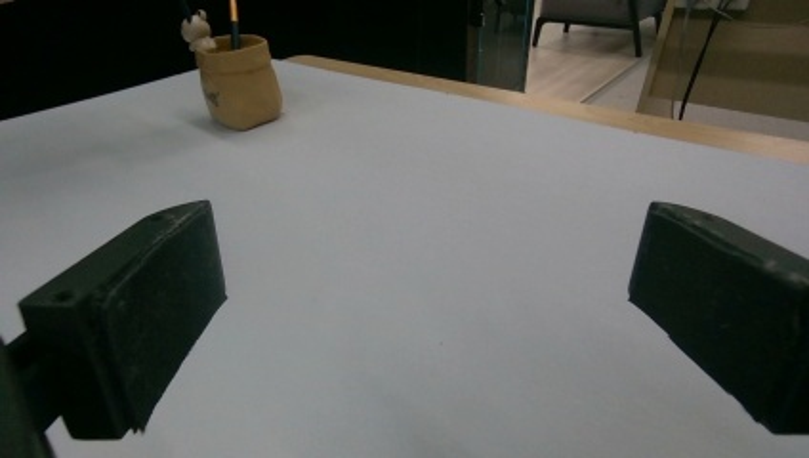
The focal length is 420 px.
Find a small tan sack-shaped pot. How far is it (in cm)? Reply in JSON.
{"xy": [237, 73], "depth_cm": 39.0}
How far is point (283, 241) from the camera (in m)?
0.269
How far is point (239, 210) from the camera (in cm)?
30.2
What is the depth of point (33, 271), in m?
0.257
